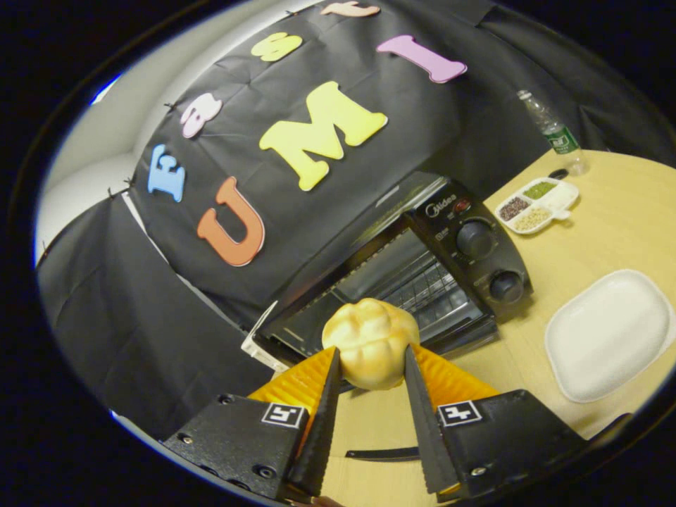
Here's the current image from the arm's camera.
* **camera-nearest of the bread roll located at (370, 341) and the spot at (439, 208):** The bread roll located at (370, 341).
* **the spot at (401, 208) camera depth:** 19.6 centimetres.
* **the spot at (495, 273) camera range:** 19.3 centimetres.
* **the spot at (261, 175) z distance from camera:** 71.1 centimetres.
* **camera depth of the spot at (188, 189):** 78.4 centimetres.
